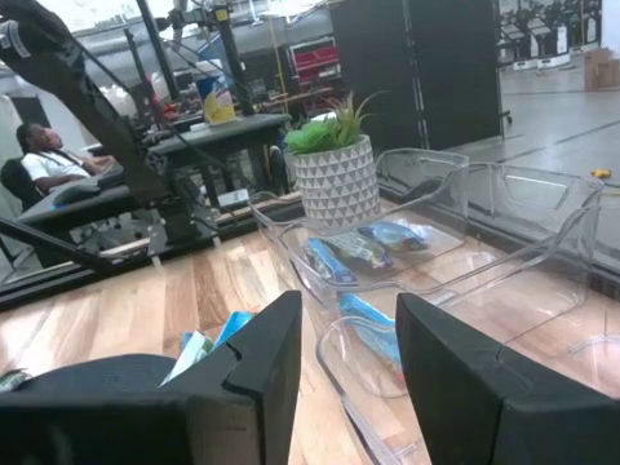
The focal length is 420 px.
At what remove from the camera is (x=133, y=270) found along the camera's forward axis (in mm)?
729

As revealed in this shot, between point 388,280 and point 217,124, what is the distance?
1.084 meters

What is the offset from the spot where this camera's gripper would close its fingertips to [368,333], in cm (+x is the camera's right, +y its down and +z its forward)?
(4.3, 7.2, 27.0)

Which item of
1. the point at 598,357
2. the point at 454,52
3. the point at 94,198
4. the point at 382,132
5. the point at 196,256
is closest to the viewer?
the point at 598,357

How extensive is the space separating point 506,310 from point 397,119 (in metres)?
4.862

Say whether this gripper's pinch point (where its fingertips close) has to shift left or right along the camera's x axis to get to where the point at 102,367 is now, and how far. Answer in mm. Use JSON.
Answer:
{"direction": "left", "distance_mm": 234}

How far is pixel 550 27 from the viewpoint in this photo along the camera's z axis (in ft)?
14.624

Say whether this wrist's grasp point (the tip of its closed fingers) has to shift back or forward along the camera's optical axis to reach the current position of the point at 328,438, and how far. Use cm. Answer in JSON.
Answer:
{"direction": "forward", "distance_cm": 19.1}

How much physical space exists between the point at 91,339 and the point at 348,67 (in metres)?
5.010

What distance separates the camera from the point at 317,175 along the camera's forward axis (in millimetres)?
663

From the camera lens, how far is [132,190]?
675 millimetres

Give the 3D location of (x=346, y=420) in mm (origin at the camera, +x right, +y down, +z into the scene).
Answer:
(27, 140, 313)

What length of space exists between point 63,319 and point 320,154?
0.449 metres

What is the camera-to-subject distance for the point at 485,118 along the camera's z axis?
15.101ft

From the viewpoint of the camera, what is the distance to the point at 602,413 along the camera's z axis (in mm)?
41

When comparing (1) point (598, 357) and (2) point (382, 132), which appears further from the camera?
(2) point (382, 132)

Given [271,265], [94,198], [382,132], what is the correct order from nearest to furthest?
[271,265]
[94,198]
[382,132]

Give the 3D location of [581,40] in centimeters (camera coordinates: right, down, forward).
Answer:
(288.9, -203.7, 443.6)

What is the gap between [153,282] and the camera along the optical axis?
2.165 feet

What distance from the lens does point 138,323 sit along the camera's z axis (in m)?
0.540

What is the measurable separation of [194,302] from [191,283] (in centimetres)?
6.7

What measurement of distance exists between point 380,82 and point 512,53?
1.460m

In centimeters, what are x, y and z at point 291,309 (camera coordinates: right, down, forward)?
(-0.4, 1.7, 9.3)

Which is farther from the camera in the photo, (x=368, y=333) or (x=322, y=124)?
(x=322, y=124)

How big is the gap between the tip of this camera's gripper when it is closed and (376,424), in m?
0.232

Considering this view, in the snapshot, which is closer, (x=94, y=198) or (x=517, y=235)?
(x=517, y=235)

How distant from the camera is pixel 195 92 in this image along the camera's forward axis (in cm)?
146.0
